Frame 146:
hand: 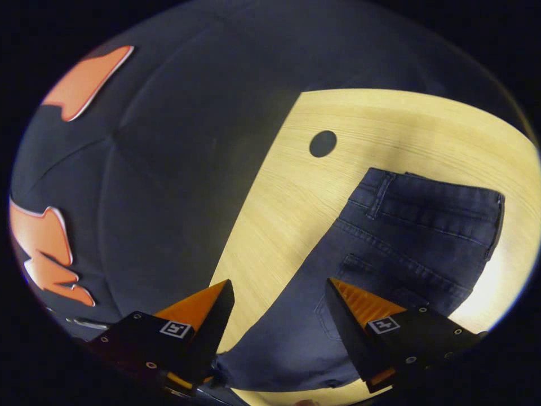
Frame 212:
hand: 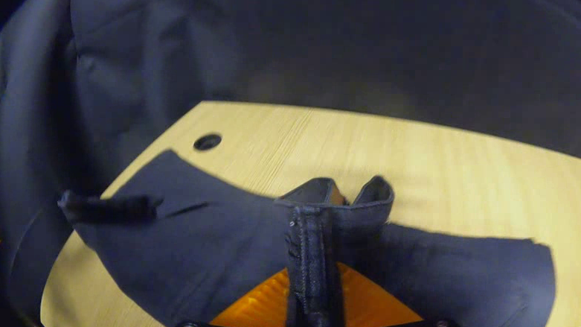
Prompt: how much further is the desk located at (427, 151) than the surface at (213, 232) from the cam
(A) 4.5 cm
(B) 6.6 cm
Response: B

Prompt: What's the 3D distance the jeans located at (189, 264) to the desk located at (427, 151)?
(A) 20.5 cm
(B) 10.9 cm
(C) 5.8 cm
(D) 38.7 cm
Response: D

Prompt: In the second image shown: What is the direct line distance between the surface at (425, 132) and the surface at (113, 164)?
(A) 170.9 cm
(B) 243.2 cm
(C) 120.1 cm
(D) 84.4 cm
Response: D

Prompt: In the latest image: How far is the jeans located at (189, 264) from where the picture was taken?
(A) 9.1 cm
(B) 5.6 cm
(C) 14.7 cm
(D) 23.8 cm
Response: D

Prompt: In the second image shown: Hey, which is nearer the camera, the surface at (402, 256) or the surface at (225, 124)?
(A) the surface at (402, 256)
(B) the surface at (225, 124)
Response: A

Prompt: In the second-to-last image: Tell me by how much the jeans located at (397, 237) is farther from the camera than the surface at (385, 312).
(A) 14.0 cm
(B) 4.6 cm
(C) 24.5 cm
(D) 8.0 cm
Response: D

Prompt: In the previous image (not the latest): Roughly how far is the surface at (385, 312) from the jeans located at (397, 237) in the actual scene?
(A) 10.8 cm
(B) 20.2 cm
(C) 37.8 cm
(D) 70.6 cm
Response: A

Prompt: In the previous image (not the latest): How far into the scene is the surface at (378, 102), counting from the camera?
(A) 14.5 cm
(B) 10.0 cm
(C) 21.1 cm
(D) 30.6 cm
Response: C

